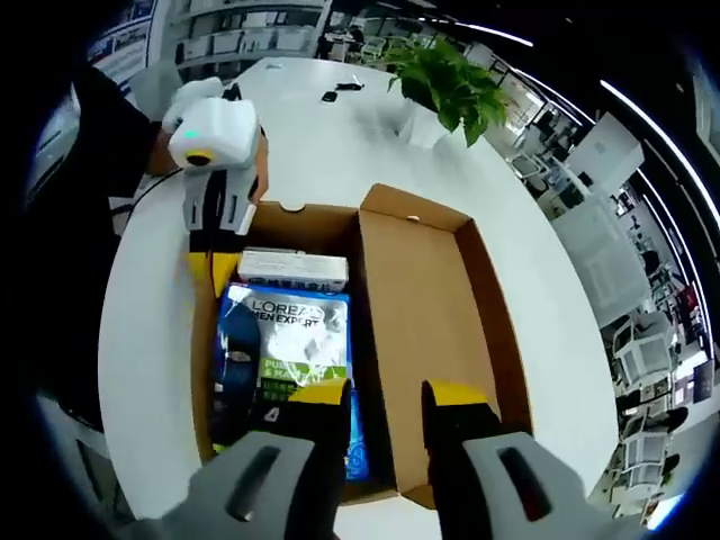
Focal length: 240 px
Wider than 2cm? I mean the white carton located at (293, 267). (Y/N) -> Y
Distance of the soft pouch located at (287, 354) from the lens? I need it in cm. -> It's about 19.4cm away.
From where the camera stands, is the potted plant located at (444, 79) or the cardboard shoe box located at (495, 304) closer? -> I'd say the cardboard shoe box.
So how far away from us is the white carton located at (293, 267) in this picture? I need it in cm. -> 23.6cm.
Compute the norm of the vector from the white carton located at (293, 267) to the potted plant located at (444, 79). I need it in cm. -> approx 55.0cm
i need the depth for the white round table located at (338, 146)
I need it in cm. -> The white round table located at (338, 146) sits about 48.8cm away.
